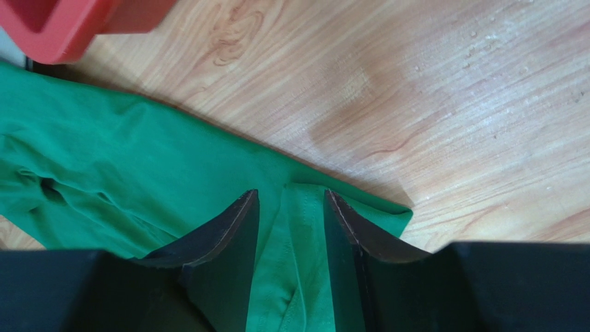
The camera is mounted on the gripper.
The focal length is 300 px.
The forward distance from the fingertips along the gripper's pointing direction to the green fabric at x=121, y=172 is 68 millimetres.
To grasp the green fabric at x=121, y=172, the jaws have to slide left.
